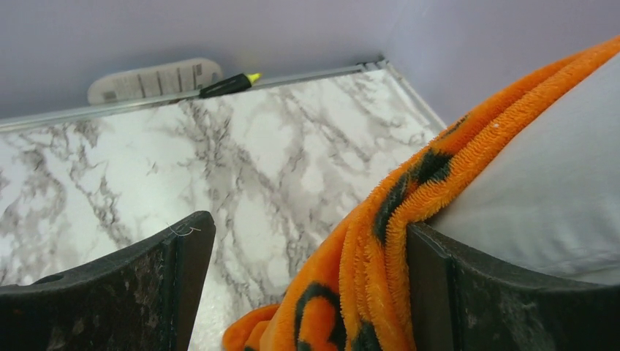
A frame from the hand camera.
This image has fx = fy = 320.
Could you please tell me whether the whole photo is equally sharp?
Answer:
No, some parts, such as the pale area on the right, look blurry.
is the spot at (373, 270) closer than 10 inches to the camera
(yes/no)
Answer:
Yes.
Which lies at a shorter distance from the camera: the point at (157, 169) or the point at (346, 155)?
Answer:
The point at (157, 169).
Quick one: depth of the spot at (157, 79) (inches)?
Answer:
16 inches.
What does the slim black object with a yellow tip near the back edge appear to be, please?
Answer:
A marker or pen
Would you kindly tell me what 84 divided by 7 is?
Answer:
12
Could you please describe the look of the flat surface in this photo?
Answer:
White with grey marble-like veining
